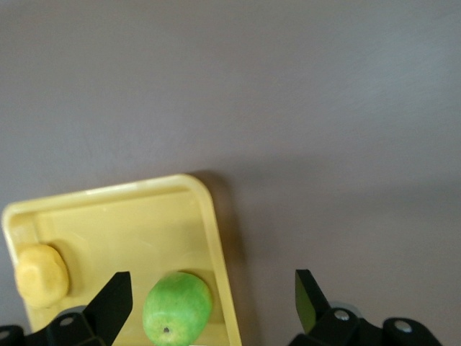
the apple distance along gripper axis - 133 mm
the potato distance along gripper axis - 197 mm
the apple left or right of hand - left
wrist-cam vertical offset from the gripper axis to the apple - down 104 mm
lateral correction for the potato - left 242 mm
